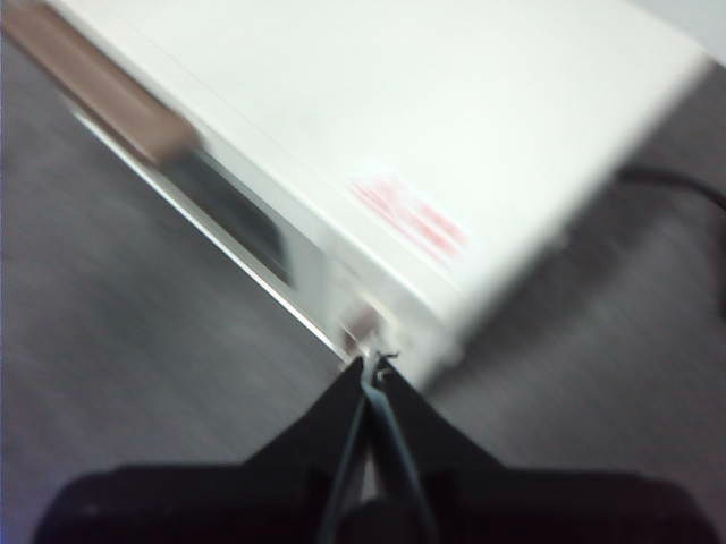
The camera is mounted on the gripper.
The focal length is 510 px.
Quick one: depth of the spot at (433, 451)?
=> 8.3 centimeters
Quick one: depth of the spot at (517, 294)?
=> 41.1 centimeters
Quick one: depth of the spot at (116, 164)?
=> 44.1 centimeters
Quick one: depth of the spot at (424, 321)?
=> 18.8 centimeters
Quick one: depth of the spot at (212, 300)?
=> 39.2 centimeters
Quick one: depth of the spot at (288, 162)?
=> 20.2 centimeters
